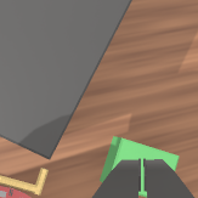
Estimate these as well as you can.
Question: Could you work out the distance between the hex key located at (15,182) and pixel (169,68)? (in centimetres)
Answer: approx. 11.0 centimetres

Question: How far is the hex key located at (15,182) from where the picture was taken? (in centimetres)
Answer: approx. 21.0 centimetres

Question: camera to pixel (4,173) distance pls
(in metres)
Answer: approx. 0.213 metres

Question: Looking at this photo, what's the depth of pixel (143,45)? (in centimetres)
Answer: approx. 23.1 centimetres

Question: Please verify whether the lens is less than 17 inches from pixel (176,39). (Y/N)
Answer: Y

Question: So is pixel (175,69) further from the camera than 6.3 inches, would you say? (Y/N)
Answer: Y

